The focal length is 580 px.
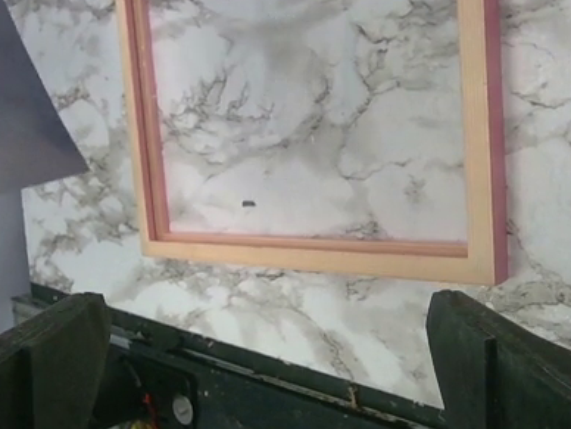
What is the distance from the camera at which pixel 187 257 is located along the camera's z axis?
1.624 feet

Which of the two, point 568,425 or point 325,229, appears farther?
point 325,229

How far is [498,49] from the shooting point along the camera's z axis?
31.4 centimetres

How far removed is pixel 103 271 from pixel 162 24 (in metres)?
0.273

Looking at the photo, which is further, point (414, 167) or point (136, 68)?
point (136, 68)

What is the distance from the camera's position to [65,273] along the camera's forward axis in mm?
687

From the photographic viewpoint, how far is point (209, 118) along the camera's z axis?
1.584ft

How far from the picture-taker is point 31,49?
2.216 ft

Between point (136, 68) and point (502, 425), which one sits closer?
point (502, 425)

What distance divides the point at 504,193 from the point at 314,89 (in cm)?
15.3

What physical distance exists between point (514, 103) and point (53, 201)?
54.4 cm

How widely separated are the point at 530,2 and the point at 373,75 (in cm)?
10.3

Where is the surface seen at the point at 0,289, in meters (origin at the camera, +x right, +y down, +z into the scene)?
(-0.388, 0.102, 0.785)

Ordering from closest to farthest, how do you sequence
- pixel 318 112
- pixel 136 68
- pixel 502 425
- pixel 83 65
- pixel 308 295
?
pixel 502 425, pixel 318 112, pixel 308 295, pixel 136 68, pixel 83 65

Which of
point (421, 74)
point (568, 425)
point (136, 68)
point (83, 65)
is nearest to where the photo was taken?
point (568, 425)

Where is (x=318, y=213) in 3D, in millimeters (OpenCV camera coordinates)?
(24, -1, 417)

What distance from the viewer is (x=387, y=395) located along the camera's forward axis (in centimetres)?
40.3

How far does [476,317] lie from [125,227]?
0.511m

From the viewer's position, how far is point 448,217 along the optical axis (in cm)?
35.0

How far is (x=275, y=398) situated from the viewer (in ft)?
1.551

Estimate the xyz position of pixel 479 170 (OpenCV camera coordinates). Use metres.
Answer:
(0.105, -0.024, 0.313)

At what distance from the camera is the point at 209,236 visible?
1.630 ft

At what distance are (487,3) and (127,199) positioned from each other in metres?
0.394
